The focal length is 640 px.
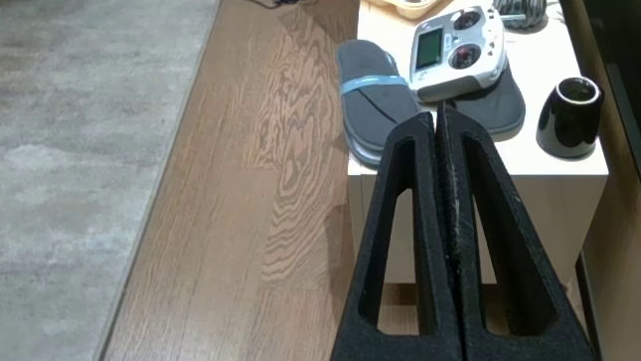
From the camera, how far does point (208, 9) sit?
188.6 centimetres

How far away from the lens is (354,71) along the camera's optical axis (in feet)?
3.275

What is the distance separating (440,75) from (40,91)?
1161 millimetres

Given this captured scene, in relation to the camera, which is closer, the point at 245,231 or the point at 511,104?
the point at 511,104

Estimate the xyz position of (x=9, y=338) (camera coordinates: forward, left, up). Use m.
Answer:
(1.244, 0.572, -0.288)

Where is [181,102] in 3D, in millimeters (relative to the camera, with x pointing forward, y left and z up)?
(1634, 348, 199)

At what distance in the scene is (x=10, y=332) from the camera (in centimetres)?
125.0

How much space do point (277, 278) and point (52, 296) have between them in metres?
0.433

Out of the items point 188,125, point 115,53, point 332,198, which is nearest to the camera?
point 332,198

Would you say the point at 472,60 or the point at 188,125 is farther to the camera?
the point at 188,125

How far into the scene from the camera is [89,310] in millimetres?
1265

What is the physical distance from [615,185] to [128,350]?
35.46 inches

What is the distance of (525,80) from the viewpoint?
1015 mm

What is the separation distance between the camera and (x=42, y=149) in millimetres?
1557

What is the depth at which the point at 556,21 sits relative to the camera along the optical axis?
1.106 meters

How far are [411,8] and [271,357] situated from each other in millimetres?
666

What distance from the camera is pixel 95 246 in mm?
1367
